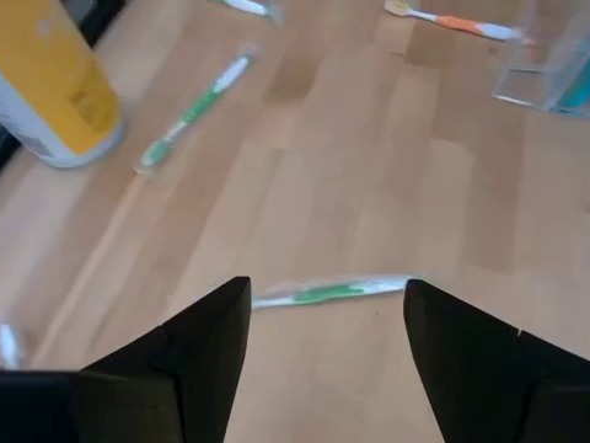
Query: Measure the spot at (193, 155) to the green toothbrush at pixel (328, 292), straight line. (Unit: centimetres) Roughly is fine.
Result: roughly 20 cm
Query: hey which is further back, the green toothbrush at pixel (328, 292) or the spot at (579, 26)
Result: I think the spot at (579, 26).
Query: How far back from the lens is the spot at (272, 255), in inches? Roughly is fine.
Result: 14 in from the camera.
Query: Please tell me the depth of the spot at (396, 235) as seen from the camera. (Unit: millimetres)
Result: Depth: 372 mm.
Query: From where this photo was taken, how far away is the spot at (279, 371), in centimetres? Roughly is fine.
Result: It's roughly 32 cm from the lens.
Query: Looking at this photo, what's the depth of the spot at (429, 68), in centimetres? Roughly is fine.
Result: 47 cm, roughly.
